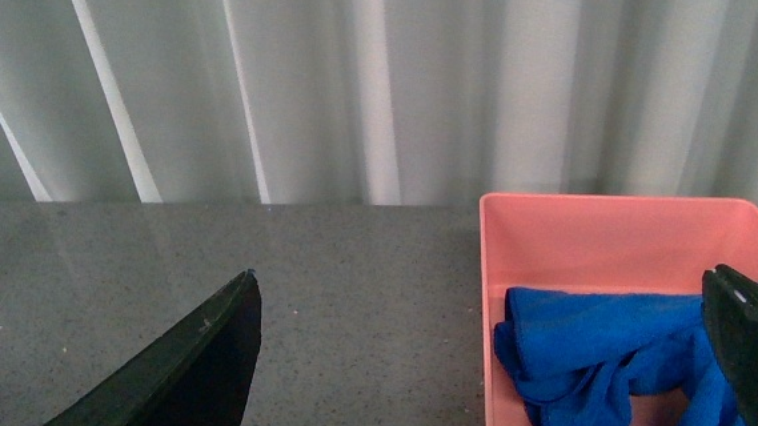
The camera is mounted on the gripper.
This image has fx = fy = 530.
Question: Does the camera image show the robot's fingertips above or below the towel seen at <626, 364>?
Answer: Above.

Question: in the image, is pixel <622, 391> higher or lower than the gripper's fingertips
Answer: Lower.

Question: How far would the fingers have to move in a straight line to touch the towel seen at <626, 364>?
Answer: 32.9 cm.

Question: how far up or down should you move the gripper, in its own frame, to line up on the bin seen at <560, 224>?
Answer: Down: 22.8 cm.

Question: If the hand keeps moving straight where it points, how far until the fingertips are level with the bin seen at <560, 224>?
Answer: 32.5 cm.

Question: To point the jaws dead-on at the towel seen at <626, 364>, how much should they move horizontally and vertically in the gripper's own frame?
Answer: Right: 13.4 cm, down: 24.2 cm.

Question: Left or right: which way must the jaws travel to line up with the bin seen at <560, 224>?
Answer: Right.

